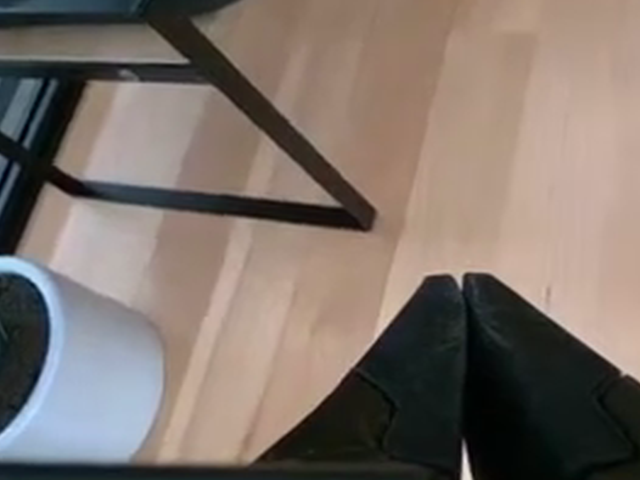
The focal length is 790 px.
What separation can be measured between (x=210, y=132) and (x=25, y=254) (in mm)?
133

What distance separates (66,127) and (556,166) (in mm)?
313

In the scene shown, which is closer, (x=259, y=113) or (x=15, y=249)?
(x=259, y=113)

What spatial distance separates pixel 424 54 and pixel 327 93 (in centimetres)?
5.7

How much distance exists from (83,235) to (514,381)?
419 mm

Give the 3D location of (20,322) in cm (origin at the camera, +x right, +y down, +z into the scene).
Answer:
(-13.1, 3.6, 36.2)

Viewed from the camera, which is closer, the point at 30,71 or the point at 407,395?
the point at 407,395

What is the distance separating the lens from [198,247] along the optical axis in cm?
42.7

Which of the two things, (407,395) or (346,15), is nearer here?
(407,395)

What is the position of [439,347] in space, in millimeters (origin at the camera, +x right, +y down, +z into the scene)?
(12, 11, 81)

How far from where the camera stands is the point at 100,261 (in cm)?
45.3

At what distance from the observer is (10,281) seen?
0.371 m

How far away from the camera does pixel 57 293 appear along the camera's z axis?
0.358 metres

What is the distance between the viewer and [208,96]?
0.467 m

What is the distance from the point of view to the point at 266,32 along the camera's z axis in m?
0.466

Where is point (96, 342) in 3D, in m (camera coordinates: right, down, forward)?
(-0.099, 0.045, 0.368)

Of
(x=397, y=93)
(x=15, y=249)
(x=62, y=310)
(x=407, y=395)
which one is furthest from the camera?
(x=15, y=249)

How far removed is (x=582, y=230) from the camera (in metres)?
0.335

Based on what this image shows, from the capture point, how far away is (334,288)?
1.247ft

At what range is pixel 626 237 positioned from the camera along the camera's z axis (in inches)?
12.80

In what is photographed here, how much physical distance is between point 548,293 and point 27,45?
23.0cm

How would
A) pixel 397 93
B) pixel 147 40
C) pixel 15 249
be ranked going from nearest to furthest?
pixel 147 40 < pixel 397 93 < pixel 15 249
